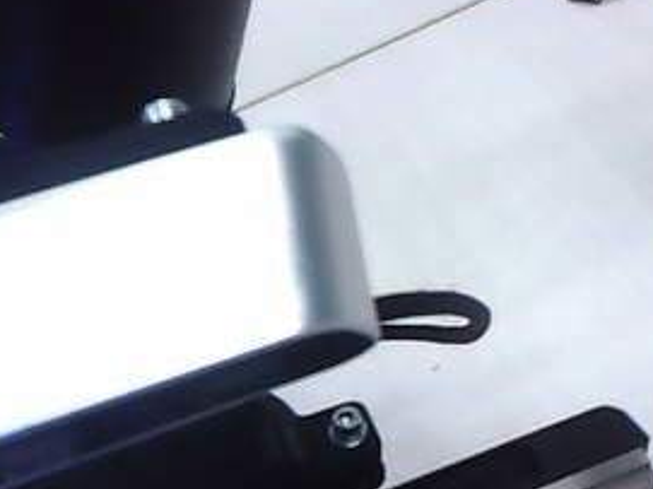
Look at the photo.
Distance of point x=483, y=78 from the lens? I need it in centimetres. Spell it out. thirty-eight centimetres
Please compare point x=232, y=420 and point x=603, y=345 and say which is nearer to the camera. point x=232, y=420
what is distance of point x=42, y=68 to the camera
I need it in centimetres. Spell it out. seventeen centimetres
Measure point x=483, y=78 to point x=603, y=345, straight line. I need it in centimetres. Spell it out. thirteen centimetres
